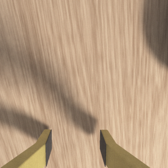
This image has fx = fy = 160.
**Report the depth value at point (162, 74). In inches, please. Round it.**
The z-distance from the camera to point (162, 74) is 7 inches.

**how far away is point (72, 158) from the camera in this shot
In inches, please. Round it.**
The camera sees point (72, 158) at a depth of 7 inches.

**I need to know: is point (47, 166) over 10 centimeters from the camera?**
Yes

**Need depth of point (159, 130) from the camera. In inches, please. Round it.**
Point (159, 130) lies at roughly 8 inches from the camera.

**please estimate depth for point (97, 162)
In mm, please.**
The estimated depth of point (97, 162) from the camera is 192 millimeters.

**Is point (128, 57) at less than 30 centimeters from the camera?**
Yes

